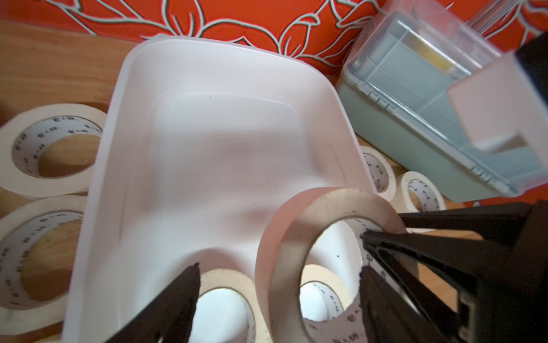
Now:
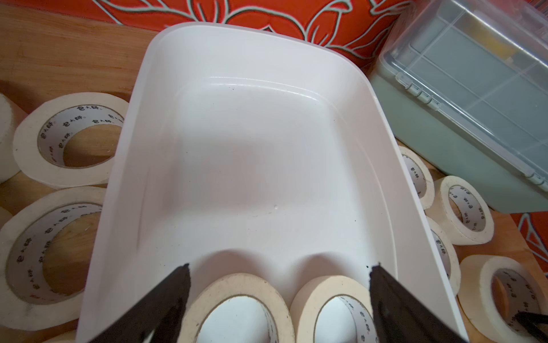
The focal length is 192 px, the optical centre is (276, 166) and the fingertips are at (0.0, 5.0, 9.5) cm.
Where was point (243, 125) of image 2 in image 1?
[220, 131]
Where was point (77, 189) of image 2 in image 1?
[55, 198]
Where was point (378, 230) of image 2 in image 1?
[346, 223]
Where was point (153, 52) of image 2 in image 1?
[131, 64]
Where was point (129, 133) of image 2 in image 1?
[108, 142]
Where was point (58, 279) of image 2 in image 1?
[37, 287]
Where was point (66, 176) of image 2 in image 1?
[43, 186]
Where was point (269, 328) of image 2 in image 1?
[248, 316]
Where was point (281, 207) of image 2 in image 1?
[257, 206]
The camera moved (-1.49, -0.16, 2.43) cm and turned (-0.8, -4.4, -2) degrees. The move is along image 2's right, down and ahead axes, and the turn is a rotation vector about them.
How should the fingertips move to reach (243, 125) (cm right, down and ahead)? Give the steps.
In image 1: (220, 131)
Lens distortion: small
Corrected for the turn = (220, 131) rotated by (0.8, 4.4, 2) degrees = (237, 127)
Parallax in x = 237 − 243 = -6 px, too small to triangulate
Depth by eye ≈ 31.9 cm
Right of the camera ≈ -5.6 cm
Down from the camera ≈ -6.3 cm
Offset = (right, down, depth) − fingertips = (-5.6, -6.3, 31.9) − (0.0, 5.0, 9.5) = (-5.6, -11.3, 22.4) cm
Between the fingers? no
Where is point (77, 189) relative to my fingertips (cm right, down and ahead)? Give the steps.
In image 1: (55, 198)
Lens distortion: small
Corrected for the turn = (55, 198) rotated by (0.8, 4.4, 2) degrees = (86, 186)
Parallax in x = 86 − 77 = 9 px, too small to triangulate
Depth by eye ≈ 19.6 cm
Right of the camera ≈ -20.4 cm
Down from the camera ≈ 2.2 cm
Offset = (right, down, depth) − fingertips = (-20.4, 2.2, 19.6) − (0.0, 5.0, 9.5) = (-20.4, -2.8, 10.1) cm
Between the fingers? no
